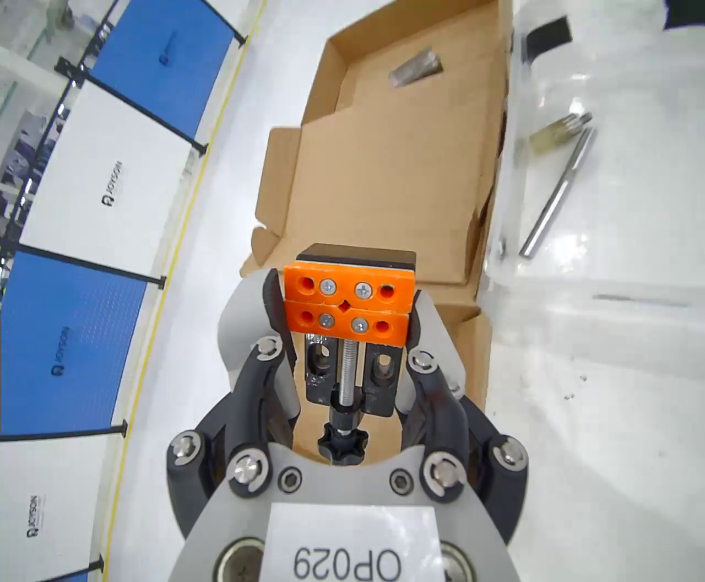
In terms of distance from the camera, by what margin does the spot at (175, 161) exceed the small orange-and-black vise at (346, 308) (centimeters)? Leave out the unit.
241.2
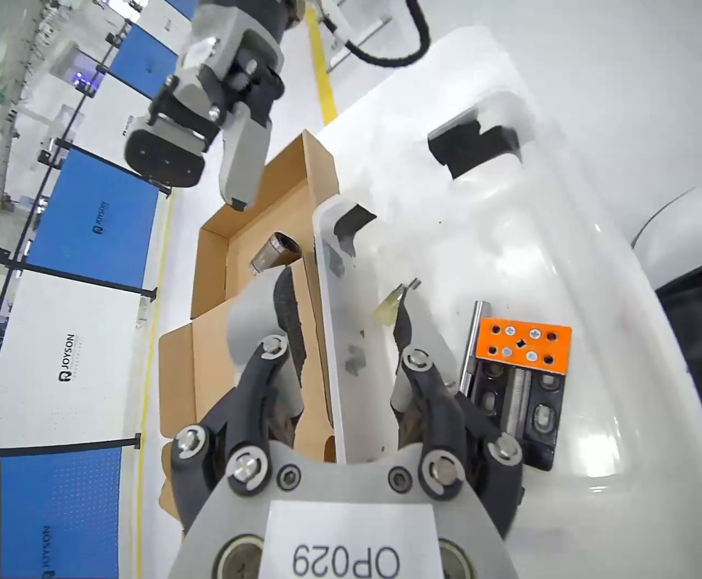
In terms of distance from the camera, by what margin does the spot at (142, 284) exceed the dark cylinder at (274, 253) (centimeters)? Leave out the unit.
233.1
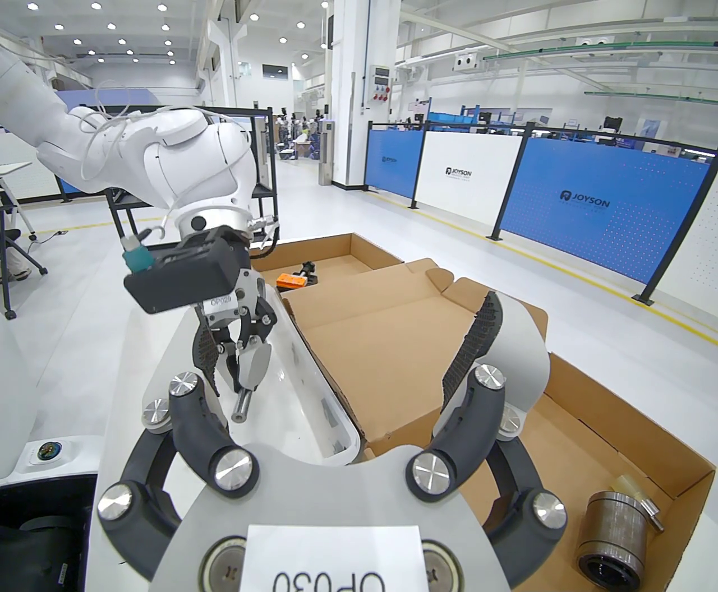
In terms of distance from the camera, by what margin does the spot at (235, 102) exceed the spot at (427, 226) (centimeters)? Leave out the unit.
189.5
